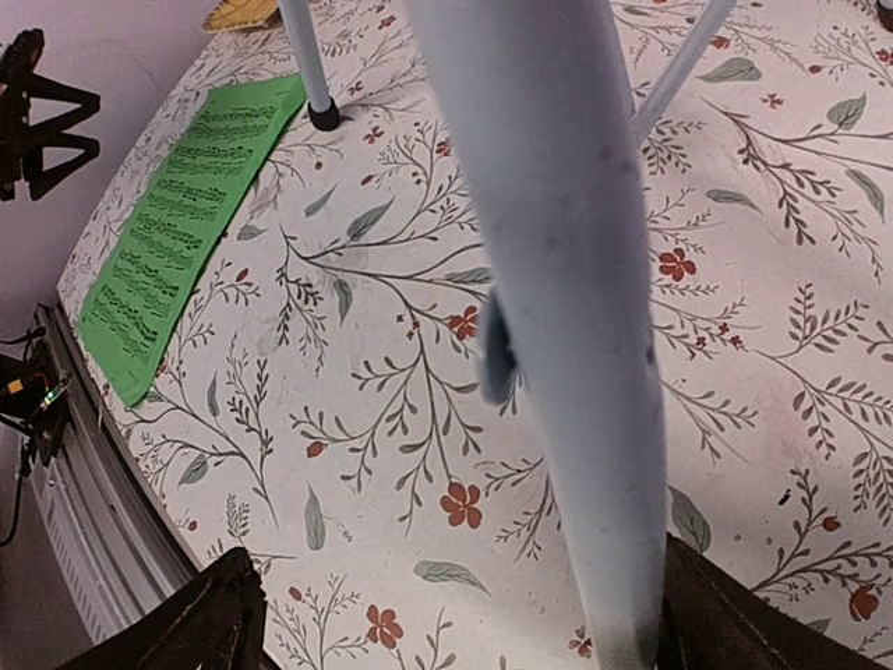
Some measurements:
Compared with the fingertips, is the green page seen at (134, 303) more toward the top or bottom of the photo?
The green page seen at (134, 303) is closer to the top edge than the fingertips.

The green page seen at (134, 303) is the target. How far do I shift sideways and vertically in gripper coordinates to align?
The gripper should go 10.5 inches left and 1.4 inches down.

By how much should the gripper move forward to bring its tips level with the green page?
I'd say 10.2 inches.

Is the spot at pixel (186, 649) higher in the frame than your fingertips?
No.

